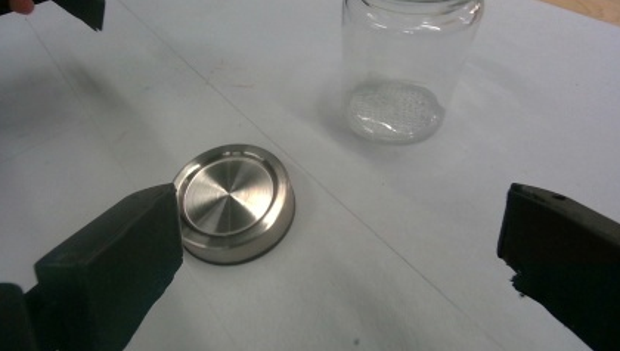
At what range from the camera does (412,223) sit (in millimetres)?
183

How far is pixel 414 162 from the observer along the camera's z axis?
208 mm

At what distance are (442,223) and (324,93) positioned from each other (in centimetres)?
13.3

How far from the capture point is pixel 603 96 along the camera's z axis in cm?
22.9

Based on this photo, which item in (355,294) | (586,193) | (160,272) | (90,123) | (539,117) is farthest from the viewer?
(90,123)

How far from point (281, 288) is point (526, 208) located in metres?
0.123

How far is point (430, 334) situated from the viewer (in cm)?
15.0

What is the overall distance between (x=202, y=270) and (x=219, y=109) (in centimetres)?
12.9

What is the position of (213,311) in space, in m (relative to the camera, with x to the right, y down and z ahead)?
(-0.049, 0.070, 0.163)

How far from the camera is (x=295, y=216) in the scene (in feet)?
0.629

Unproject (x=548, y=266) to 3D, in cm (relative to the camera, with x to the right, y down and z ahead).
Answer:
(5.5, 2.1, 7.4)

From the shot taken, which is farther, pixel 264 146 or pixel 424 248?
pixel 264 146

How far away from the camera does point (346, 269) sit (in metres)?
0.171

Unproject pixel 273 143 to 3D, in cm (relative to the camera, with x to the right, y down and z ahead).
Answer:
(-2.5, -2.2, 22.6)

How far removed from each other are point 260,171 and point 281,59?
138mm

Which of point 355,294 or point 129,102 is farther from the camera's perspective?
point 129,102

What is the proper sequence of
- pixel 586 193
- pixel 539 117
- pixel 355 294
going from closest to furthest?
pixel 355 294 < pixel 586 193 < pixel 539 117

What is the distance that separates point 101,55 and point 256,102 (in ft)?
0.588

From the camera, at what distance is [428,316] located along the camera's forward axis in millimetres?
154

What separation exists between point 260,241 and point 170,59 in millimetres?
216

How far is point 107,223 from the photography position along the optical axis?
6.6 centimetres

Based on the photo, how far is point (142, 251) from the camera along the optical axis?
0.225ft
